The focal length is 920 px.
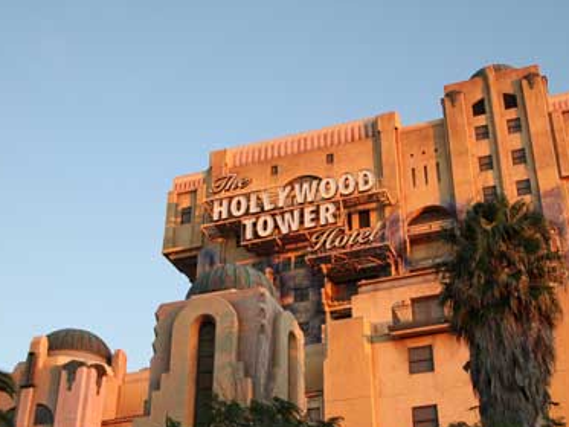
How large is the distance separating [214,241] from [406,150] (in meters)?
16.4

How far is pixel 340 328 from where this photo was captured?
167ft

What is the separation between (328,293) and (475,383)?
37.3 m

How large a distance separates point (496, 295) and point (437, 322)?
21.3 meters

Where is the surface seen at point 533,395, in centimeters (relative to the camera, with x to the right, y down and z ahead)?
(718, 526, 2605)

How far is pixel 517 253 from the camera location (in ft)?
96.2

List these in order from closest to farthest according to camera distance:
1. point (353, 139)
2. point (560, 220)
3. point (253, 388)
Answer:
point (253, 388), point (560, 220), point (353, 139)

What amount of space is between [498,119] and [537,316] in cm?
4090

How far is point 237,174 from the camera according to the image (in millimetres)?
72809

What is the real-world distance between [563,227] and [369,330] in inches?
675

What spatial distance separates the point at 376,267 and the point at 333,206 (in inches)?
226

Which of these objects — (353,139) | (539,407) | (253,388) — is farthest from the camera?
(353,139)

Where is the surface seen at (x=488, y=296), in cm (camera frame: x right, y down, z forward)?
(631, 256, 2798)

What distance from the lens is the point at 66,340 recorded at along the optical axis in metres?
57.1

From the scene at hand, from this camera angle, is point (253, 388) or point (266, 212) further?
point (266, 212)

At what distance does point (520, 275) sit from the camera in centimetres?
2836

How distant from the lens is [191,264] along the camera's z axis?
73.9 metres

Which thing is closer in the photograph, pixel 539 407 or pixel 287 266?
pixel 539 407

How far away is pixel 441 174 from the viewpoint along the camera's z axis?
6665 centimetres

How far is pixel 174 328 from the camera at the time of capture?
39.7 metres

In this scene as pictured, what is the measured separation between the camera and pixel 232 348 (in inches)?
1504

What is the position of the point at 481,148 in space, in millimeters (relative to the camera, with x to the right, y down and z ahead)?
(14371, -4738, 66587)

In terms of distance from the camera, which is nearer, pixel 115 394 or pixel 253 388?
pixel 253 388
